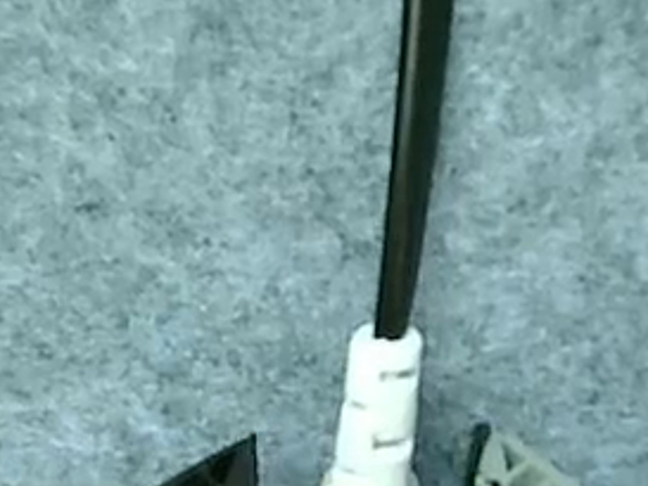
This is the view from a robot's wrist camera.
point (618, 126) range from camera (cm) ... 15.3
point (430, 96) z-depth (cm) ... 14.9
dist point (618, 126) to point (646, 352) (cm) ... 3.3
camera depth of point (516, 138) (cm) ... 15.6
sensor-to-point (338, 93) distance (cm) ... 15.9
